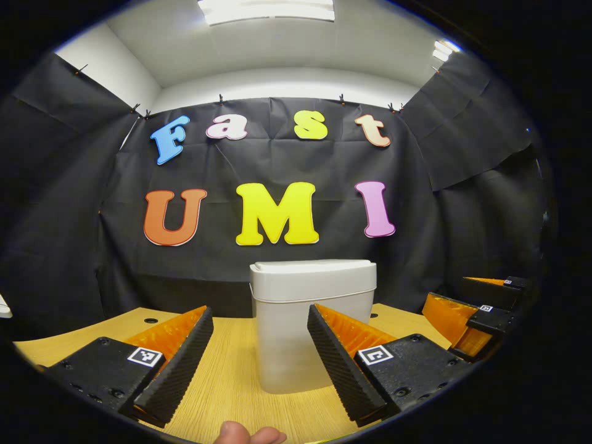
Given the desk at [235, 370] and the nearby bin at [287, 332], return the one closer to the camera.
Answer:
I'd say the nearby bin.
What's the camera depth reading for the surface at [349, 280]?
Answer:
About 24.0 centimetres.
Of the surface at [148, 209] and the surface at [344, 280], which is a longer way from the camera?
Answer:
Probably the surface at [148, 209].
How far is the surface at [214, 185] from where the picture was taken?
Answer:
Roughly 82.0 centimetres.
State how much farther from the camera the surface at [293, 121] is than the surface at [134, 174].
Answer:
That's about 25.0 centimetres.
